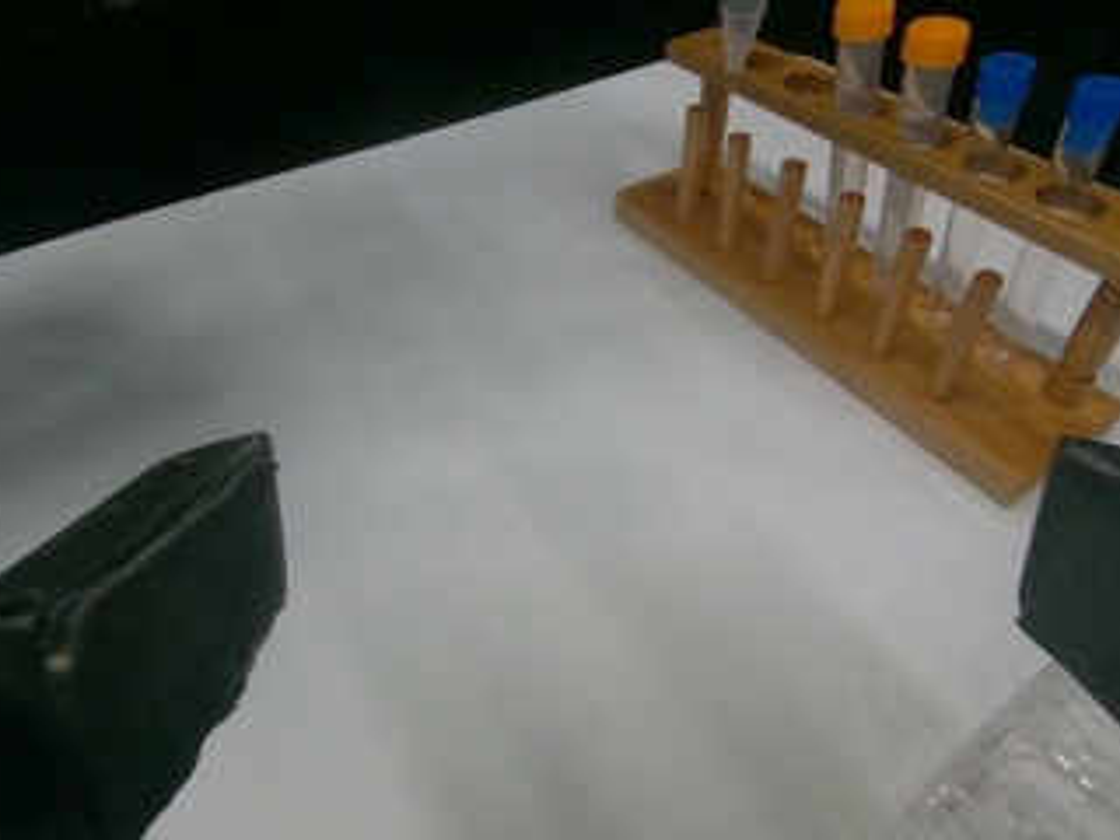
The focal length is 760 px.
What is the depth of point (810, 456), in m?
0.29
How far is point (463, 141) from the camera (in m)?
0.48
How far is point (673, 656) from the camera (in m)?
0.24
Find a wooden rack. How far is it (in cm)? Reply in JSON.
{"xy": [988, 411], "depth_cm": 28.7}
